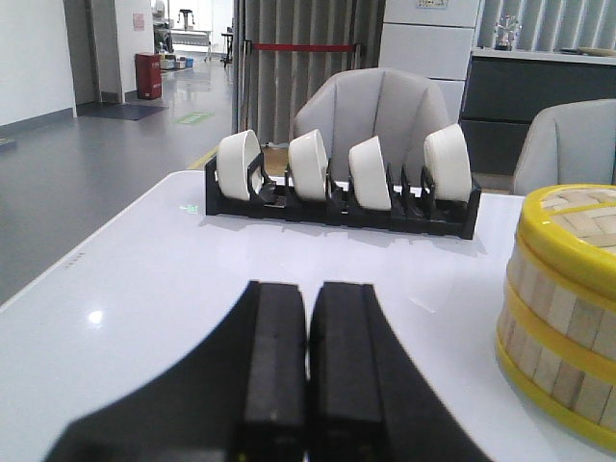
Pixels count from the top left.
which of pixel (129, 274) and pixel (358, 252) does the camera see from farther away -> Looks like pixel (358, 252).
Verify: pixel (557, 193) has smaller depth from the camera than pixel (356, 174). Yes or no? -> Yes.
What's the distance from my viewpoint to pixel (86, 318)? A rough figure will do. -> It's 47cm away.
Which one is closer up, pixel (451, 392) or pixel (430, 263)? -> Pixel (451, 392) is closer.
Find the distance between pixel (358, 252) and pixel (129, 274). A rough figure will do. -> It comes to 29cm.
